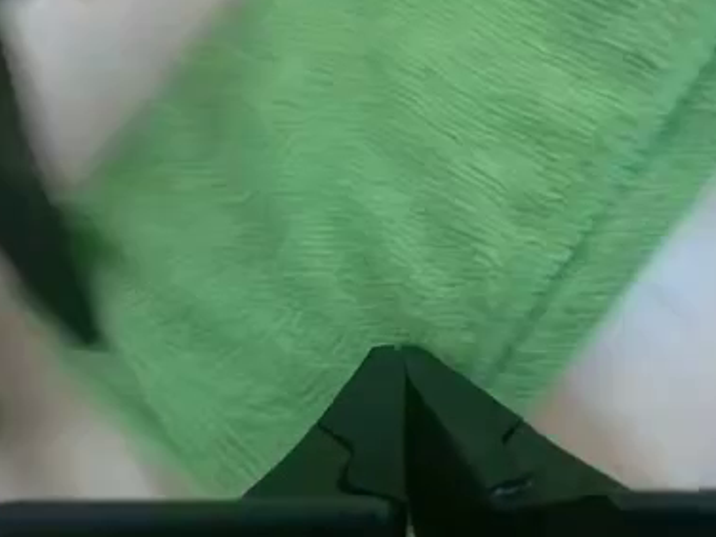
How far do you reckon the spot at x=77, y=237 is from the spot at x=524, y=170? In millimetres, please. Digits only. 98
Along the viewing direction, how far away is the spot at x=360, y=389? In millimetres, please. Digits only. 85
Is the camera more than 270 mm away from the spot at x=77, y=237? Yes or no? No
Between the spot at x=360, y=389 and the spot at x=417, y=258, what's the distance? In millimetres, please. Digits only. 37
Tell me the distance from the viewpoint to the spot at x=524, y=170. In millimetres, please. Digits only. 114
the depth at the spot at x=526, y=113? In millimetres, please. Digits only. 116
How far does the spot at x=246, y=174 sit from the spot at x=526, y=113? In millimetres, please. Digits only. 57
What's the distance from my viewpoint to the spot at x=246, y=174? In millimetres, please. Digits only. 130
